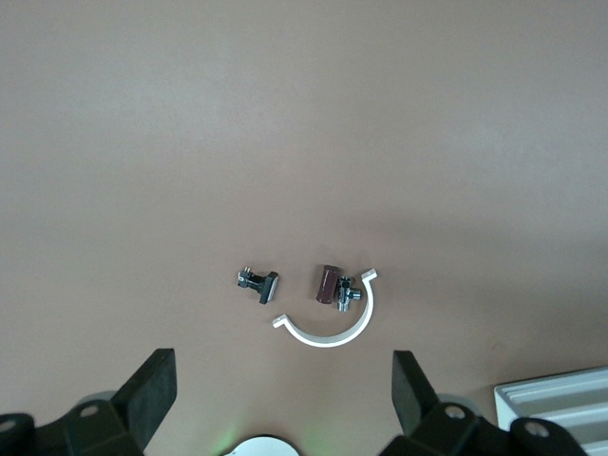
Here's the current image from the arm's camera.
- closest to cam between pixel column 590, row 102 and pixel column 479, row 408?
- Pixel column 590, row 102.
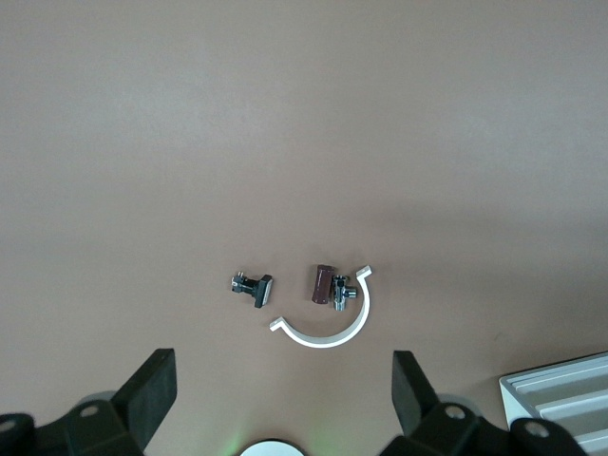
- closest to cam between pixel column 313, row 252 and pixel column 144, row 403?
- Pixel column 144, row 403.
